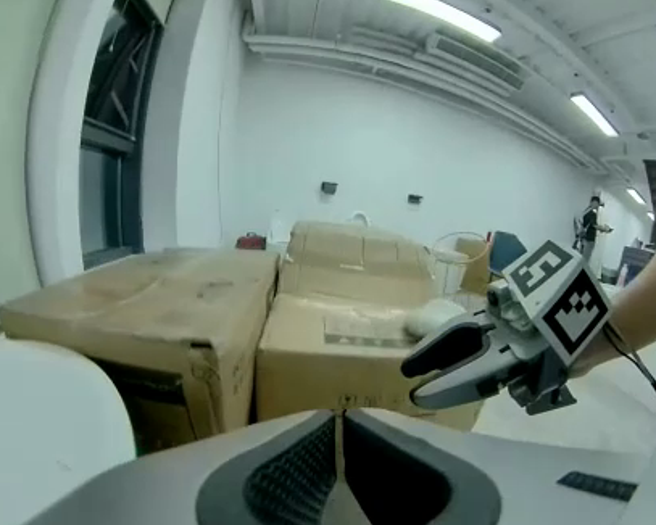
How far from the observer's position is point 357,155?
2.705 meters

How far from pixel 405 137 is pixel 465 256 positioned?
1576mm

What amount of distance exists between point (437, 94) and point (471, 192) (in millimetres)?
1350

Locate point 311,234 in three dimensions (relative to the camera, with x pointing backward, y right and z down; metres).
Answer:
(-0.847, -0.056, -0.099)

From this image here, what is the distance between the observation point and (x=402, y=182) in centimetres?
285.2

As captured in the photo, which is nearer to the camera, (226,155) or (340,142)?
(226,155)

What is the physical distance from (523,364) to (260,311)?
0.455m

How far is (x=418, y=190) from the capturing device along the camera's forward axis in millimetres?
2902

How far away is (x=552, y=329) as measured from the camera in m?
0.139

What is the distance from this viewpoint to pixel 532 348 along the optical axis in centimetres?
15.4

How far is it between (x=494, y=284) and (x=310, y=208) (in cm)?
262.9

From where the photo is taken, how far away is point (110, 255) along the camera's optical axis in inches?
41.54

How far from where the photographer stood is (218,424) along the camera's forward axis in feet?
0.891

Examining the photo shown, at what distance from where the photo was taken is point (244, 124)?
2.422m

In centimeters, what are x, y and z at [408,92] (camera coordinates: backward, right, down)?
(-262.4, 95.8, -210.2)

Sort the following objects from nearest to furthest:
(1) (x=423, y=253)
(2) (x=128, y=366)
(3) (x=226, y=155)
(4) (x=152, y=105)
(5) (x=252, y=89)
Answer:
1. (2) (x=128, y=366)
2. (1) (x=423, y=253)
3. (4) (x=152, y=105)
4. (3) (x=226, y=155)
5. (5) (x=252, y=89)

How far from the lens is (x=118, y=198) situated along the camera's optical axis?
1.147 m

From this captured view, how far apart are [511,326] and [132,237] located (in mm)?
1680

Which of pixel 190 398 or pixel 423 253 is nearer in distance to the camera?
pixel 190 398

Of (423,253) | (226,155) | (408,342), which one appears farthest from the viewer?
(226,155)

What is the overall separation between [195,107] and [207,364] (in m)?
1.662

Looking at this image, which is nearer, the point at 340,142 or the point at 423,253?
the point at 423,253

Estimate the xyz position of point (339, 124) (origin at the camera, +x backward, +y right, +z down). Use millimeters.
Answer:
(-2603, 120, -1563)
